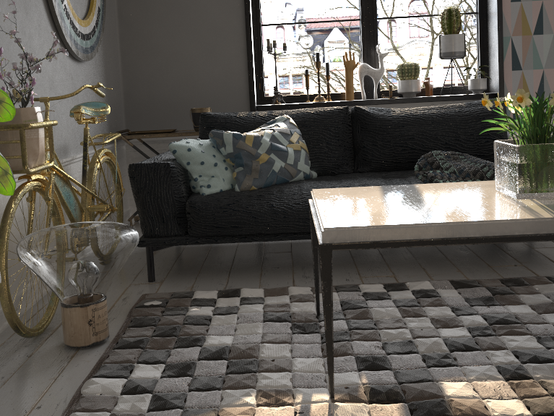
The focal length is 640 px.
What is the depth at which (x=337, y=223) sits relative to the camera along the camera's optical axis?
1.82m

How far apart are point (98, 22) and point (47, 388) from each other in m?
2.60

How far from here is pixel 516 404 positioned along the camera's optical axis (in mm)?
1799

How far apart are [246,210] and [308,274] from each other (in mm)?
439

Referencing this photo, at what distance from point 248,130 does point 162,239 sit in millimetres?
832

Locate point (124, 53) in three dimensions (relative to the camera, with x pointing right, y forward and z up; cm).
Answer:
(-111, 456, 113)

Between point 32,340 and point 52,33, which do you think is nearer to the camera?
point 32,340

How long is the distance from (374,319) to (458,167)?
3.52 ft

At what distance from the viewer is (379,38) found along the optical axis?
34462 mm

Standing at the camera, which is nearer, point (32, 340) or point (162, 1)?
point (32, 340)

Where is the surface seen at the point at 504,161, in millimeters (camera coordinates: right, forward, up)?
(744, 2103, 152)

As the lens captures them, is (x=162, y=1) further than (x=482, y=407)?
Yes

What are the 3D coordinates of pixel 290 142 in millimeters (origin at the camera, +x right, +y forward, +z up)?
(73, 3368, 348)

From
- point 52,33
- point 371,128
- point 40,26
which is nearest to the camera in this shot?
point 52,33

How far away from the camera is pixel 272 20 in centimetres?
3431

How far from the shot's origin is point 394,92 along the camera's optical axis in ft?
15.7

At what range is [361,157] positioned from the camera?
3613mm

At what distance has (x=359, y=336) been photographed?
2.30 metres

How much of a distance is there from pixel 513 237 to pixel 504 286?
3.55 ft

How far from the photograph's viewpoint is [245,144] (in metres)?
3.22

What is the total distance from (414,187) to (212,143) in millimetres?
1285

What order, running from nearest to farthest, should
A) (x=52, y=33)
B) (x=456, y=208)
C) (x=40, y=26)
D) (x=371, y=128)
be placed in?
(x=456, y=208) < (x=52, y=33) < (x=40, y=26) < (x=371, y=128)

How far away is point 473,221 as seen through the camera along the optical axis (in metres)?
1.77
